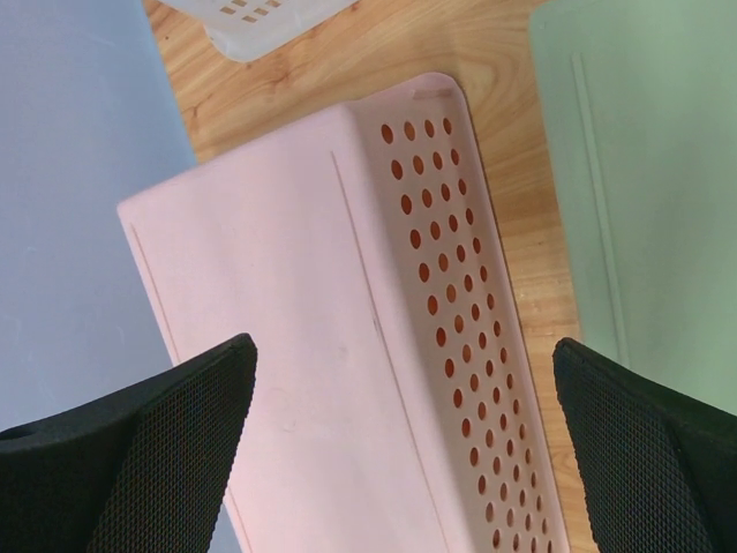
Determine whether the spot at (551, 303) is positioned at a distance of less than 30cm from the camera. Return a boolean.
True
Depth of the spot at (108, 263) from the viewer?
39.0cm.
how far away is the spot at (249, 312) from the camera in this shot
25.7cm.
What's the depth of the spot at (77, 304) in this frame?
37.0cm.
Camera-wise, the spot at (247, 137) or the spot at (6, 447), which is closer?
The spot at (6, 447).
Are the camera and the spot at (351, 393) more than 50cm apart? Return a boolean.
False
Between the spot at (6, 447) and the spot at (77, 304), what's the distance?
34.7cm.
how far is the spot at (249, 312) from the spot at (108, 263) in real life
19.2cm.
